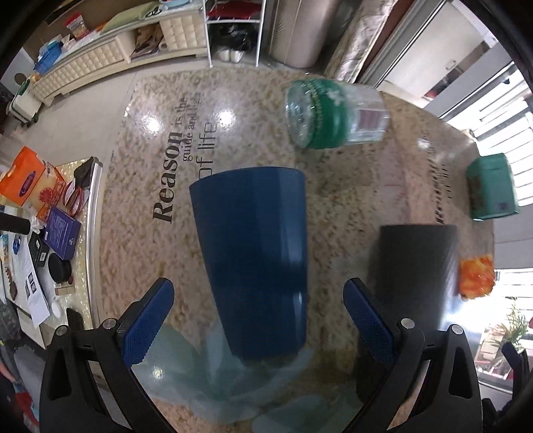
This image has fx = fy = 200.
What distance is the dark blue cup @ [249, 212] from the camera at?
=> I'd say 0.101 m.
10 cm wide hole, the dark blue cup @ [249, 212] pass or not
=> Yes
